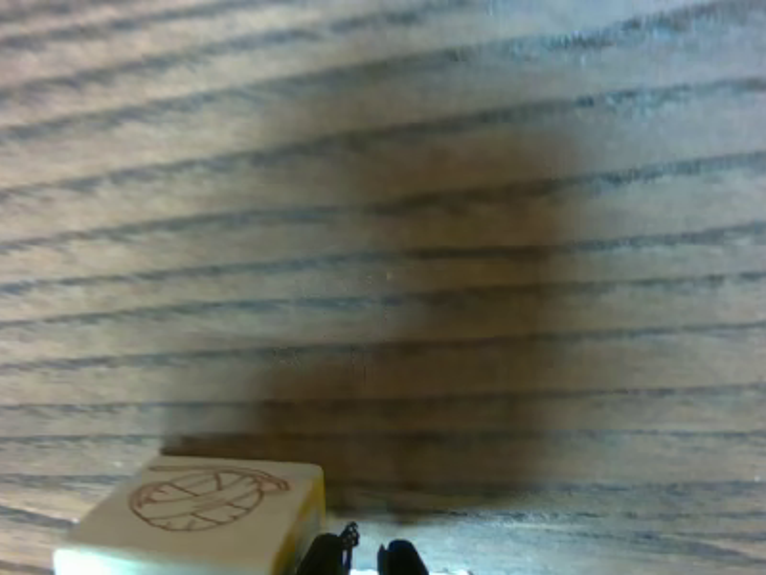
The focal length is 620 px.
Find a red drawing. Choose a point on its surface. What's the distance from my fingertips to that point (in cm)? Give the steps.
Where the fingertips would meet: at (380, 570), depth: about 9.5 cm
Red drawing: at (209, 497), depth: about 9.7 cm
Ahead = object depth - fingertip depth = 9.7 - 9.5 = 0.2 cm
Right of the fingertips: about -2.7 cm
Down from the fingertips: about -1.1 cm
Straight-line distance = sqrt(ahead^2 + right^2 + down^2) = sqrt(0.2^2 + (-2.7)^2 + (-1.1)^2) = 2.9 cm
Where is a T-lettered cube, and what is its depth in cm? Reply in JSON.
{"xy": [177, 562], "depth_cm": 8.2}
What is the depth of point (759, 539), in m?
0.10
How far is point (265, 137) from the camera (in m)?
0.09
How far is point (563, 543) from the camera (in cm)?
10.4
